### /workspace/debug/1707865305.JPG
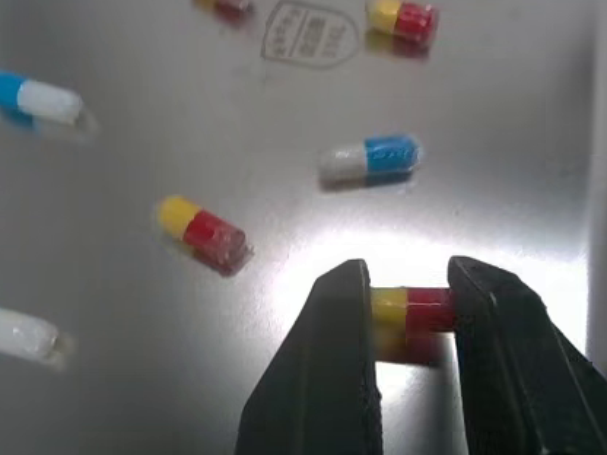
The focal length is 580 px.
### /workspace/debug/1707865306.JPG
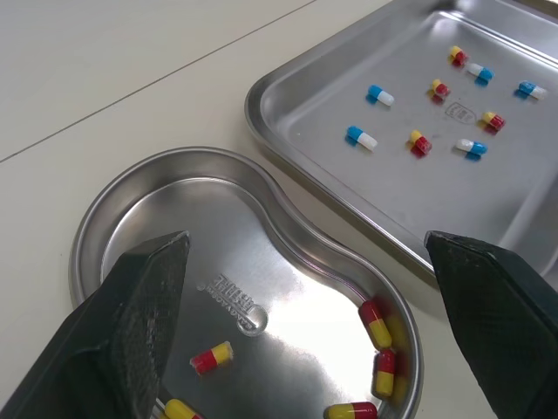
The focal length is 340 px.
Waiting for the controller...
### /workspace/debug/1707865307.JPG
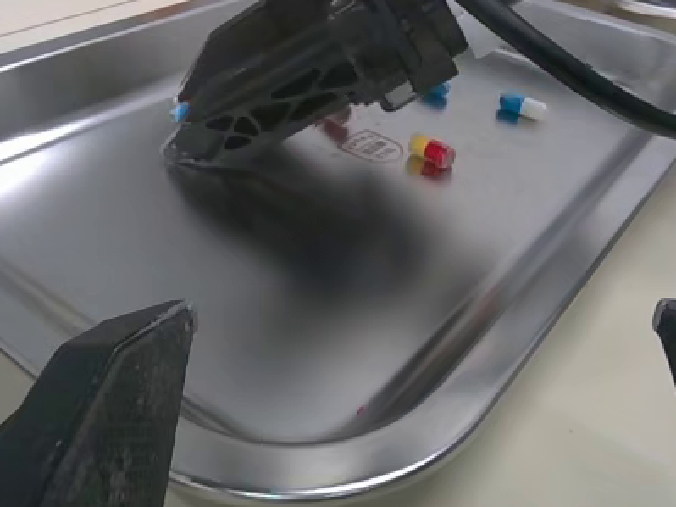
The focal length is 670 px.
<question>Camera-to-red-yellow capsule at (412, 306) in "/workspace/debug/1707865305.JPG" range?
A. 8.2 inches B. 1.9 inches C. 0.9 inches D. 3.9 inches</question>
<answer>D. 3.9 inches</answer>
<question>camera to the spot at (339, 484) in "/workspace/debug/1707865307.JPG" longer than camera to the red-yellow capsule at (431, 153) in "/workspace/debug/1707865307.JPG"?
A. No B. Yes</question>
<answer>A. No</answer>
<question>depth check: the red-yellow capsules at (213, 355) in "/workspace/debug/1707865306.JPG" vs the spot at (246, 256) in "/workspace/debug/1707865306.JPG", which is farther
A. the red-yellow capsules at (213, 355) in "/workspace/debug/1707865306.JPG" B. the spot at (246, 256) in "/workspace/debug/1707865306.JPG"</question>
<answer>B. the spot at (246, 256) in "/workspace/debug/1707865306.JPG"</answer>
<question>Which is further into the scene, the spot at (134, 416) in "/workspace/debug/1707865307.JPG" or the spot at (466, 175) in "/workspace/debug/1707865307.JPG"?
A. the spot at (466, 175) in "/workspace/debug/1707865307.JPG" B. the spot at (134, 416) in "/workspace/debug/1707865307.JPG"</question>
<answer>A. the spot at (466, 175) in "/workspace/debug/1707865307.JPG"</answer>
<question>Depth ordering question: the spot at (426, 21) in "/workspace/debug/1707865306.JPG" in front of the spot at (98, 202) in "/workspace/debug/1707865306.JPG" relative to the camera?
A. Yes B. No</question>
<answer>B. No</answer>
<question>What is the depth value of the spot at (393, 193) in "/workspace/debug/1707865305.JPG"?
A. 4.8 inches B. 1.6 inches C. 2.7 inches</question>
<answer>A. 4.8 inches</answer>
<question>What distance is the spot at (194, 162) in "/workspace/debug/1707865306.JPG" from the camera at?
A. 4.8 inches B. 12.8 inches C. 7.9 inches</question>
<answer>C. 7.9 inches</answer>
